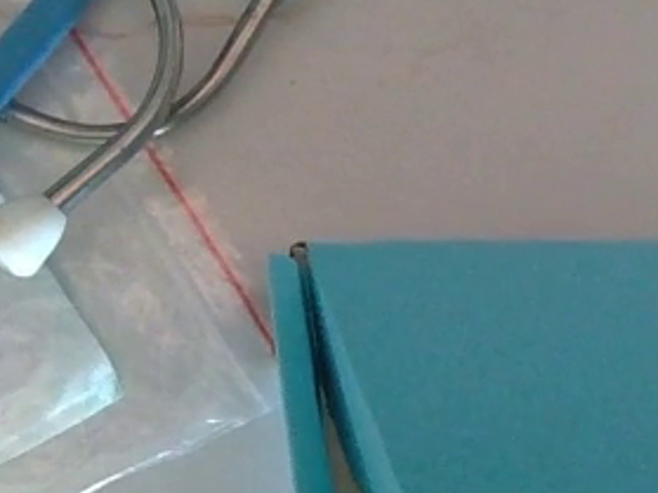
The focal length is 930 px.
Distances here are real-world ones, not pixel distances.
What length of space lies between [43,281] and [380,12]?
8.6 cm

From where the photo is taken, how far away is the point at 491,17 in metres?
0.203

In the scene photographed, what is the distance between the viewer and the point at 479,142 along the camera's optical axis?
19.8 cm

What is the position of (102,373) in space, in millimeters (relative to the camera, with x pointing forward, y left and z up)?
(179, 41, -24)

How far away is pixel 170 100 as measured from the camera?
0.598 feet

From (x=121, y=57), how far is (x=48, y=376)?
0.061 metres

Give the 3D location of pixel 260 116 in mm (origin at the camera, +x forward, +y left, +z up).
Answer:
(193, 13, 25)

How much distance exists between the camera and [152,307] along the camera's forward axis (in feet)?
0.600

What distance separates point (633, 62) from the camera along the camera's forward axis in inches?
8.12

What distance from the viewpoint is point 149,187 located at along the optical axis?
7.36 inches

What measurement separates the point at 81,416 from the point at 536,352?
3.42 inches

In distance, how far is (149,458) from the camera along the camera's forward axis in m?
0.178

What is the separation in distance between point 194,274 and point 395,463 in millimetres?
86

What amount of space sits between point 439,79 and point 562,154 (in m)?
0.031

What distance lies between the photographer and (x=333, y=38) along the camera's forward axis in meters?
0.198

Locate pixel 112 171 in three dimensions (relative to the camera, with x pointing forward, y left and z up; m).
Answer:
(0.176, 0.037, 0.013)

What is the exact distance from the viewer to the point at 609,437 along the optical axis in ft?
0.366
